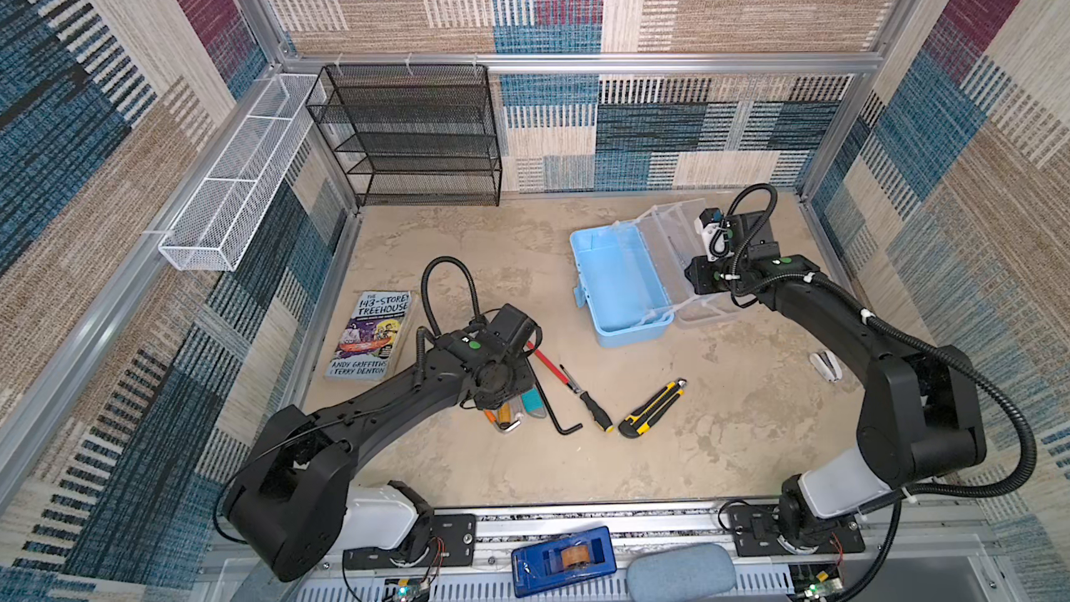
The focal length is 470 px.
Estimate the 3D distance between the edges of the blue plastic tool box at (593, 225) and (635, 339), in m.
0.289
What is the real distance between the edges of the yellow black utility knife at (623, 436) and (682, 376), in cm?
16.4
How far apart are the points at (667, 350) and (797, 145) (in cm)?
62.4
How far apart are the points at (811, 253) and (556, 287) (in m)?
0.606
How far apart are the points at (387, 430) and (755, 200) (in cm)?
106.0
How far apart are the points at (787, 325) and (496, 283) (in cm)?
62.9
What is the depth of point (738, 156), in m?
1.200
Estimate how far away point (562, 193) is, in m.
1.276
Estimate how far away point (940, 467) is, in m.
0.458
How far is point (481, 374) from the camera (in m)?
0.608
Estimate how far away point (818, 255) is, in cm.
111.2
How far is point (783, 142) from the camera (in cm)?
116.3
